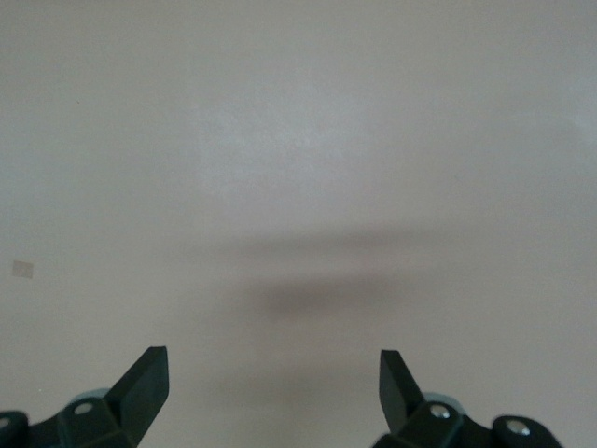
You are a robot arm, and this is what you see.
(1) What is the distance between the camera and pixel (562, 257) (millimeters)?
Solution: 537 millimeters
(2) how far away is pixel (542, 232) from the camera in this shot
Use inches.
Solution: 21.0 inches
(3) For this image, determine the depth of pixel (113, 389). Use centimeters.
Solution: 11.6 centimeters
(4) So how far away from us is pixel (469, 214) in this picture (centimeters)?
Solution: 52.9 centimeters
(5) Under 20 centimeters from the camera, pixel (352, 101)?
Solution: no
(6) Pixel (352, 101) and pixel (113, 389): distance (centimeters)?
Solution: 47.4 centimeters
